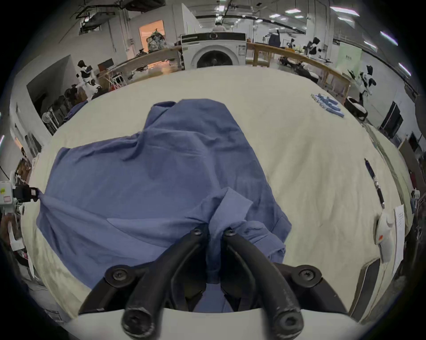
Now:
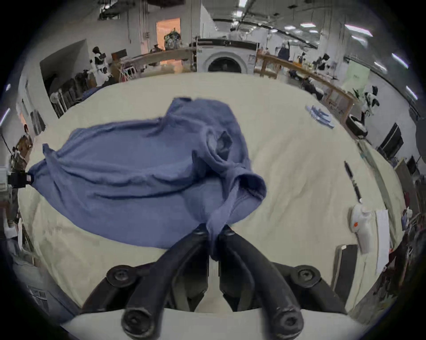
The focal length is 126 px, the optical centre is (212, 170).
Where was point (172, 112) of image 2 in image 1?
[151, 124]
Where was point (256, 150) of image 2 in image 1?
[271, 162]
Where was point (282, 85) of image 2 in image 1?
[280, 73]
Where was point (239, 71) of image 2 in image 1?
[231, 63]
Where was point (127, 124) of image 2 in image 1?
[106, 145]
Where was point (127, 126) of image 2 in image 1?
[106, 148]
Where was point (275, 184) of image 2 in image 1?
[300, 210]
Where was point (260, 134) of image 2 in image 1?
[272, 137]
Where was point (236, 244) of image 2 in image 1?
on the gripper
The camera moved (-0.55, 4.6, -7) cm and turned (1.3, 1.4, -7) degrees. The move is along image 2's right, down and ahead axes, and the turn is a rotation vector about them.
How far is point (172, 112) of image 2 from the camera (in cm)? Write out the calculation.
In image 1: (151, 124)
Lens distortion: too large to triangulate
Depth ≈ 26.5 cm
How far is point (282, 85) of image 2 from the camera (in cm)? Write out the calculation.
In image 1: (280, 73)
Lens distortion: too large to triangulate
Depth ≈ 62.8 cm
